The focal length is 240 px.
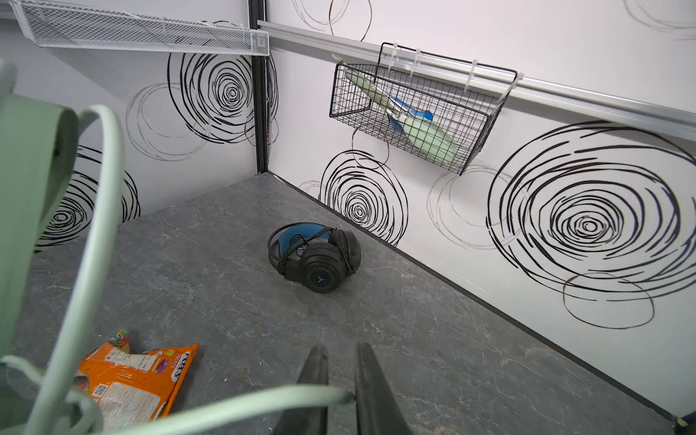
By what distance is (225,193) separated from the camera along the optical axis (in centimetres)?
75.8

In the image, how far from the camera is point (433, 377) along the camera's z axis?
16.89 inches

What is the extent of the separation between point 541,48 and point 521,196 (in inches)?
9.52

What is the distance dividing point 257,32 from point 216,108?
0.759 ft

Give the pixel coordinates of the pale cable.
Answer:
[264, 400]

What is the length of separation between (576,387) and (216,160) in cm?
102.9

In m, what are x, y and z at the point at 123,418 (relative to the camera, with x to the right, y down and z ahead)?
(-0.267, 0.234, 0.300)

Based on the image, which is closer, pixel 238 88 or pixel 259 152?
pixel 238 88

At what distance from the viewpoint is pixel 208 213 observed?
67.3 cm

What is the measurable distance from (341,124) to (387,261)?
0.381m

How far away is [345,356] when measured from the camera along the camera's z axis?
431 mm

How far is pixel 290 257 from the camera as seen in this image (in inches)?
20.17

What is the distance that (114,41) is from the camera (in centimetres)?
45.9

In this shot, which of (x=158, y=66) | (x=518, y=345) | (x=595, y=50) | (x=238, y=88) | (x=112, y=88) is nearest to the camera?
(x=595, y=50)

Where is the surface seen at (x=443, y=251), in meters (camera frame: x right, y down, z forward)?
(0.270, 0.085, 0.633)

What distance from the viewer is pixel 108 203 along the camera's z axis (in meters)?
0.076

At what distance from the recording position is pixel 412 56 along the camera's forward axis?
0.483 m

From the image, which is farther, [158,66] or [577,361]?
[158,66]
